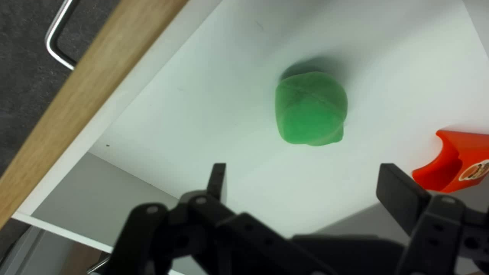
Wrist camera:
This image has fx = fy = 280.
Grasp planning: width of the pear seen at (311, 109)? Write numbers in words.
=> six centimetres
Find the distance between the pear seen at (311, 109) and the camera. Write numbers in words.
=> twenty-two centimetres
